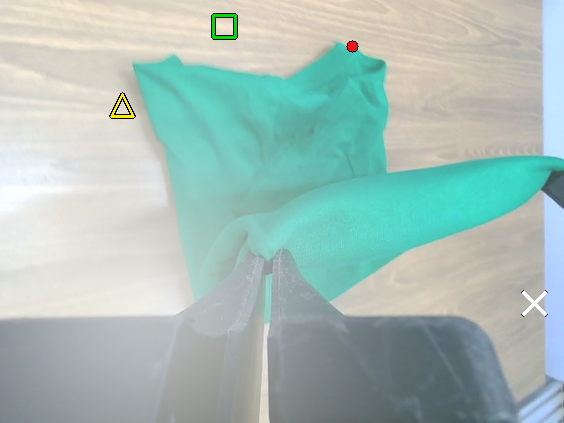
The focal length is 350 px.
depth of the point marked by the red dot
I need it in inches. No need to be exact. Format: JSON {"estimate_in": 14}
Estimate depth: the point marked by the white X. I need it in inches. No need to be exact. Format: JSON {"estimate_in": 23}
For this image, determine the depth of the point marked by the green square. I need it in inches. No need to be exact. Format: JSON {"estimate_in": 11}
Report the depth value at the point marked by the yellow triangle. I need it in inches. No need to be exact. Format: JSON {"estimate_in": 10}
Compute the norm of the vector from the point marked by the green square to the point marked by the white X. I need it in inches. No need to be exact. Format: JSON {"estimate_in": 25}
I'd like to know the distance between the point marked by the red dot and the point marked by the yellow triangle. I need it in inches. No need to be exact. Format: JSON {"estimate_in": 10}
